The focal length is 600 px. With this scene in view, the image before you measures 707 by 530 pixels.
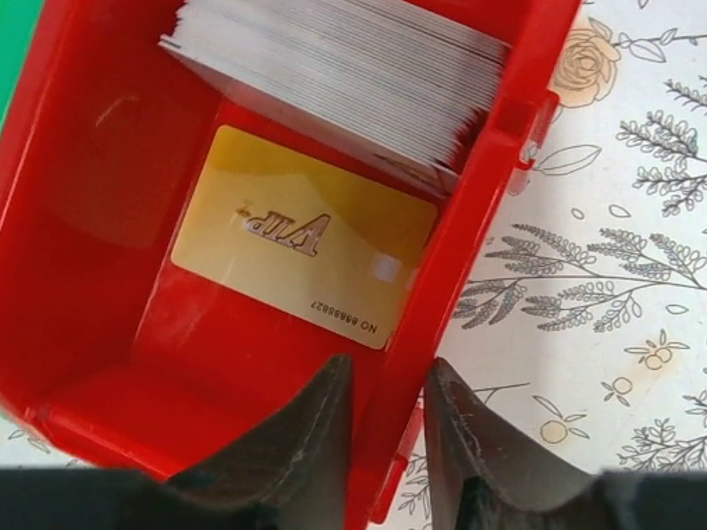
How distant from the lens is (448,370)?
12.9cm

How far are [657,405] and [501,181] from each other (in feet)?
0.367

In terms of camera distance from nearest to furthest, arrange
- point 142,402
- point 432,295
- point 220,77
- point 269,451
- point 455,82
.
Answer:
point 269,451, point 432,295, point 455,82, point 220,77, point 142,402

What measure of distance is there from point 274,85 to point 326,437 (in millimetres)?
106

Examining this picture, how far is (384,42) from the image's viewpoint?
159 millimetres

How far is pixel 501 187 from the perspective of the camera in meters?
0.131

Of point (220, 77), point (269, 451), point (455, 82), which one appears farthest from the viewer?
point (220, 77)

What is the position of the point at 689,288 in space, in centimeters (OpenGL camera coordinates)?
(11.0, -0.8, -19.0)

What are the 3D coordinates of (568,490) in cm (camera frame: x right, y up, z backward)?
(2.5, -2.6, -6.7)

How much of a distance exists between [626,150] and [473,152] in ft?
0.293

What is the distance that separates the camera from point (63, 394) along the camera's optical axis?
19.3cm

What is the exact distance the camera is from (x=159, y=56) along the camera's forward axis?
0.613ft

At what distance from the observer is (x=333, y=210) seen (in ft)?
0.697

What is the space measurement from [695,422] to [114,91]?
20.7 centimetres

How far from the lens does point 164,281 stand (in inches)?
8.92

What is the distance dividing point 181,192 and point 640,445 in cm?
18.3

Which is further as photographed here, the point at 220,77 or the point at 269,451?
the point at 220,77

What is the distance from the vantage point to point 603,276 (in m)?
0.196

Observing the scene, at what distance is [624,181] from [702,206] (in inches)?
1.02

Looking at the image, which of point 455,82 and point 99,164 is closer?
point 455,82

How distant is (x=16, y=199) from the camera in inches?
6.26

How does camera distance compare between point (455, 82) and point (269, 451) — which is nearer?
point (269, 451)

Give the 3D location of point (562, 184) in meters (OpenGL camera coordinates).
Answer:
(0.071, 0.027, -0.200)
